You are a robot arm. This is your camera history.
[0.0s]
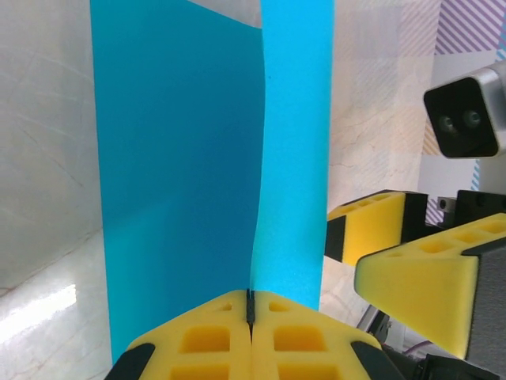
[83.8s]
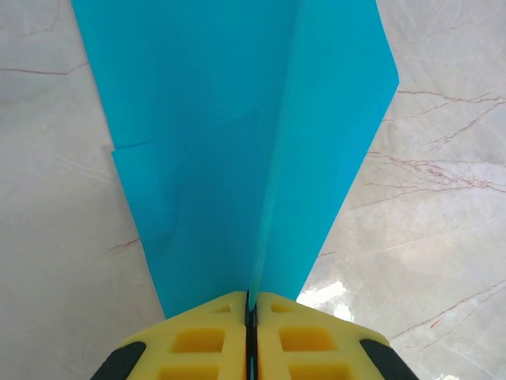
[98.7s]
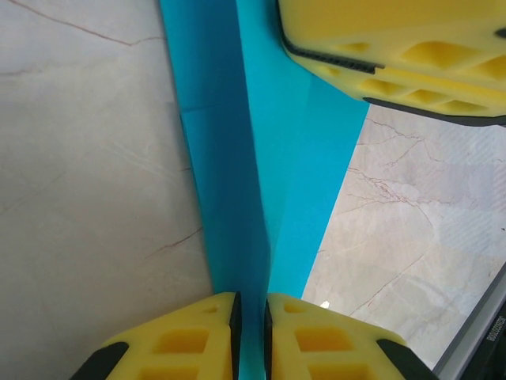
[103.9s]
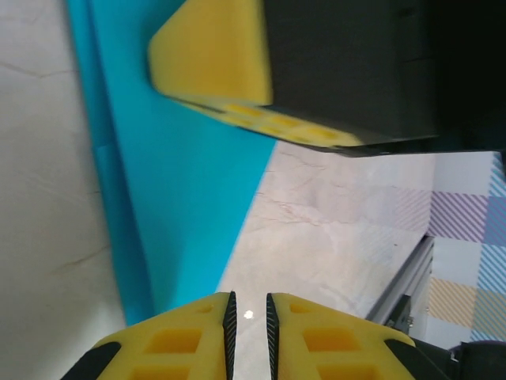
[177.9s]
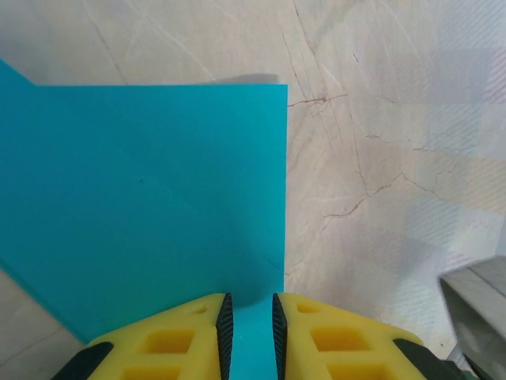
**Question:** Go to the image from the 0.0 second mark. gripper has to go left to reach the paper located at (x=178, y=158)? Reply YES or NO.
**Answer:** YES

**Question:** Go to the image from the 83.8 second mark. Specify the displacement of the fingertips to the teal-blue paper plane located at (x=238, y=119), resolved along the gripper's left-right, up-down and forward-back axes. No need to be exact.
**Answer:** Approximately 0 inches to the left, 2 inches up and 1 inch forward.

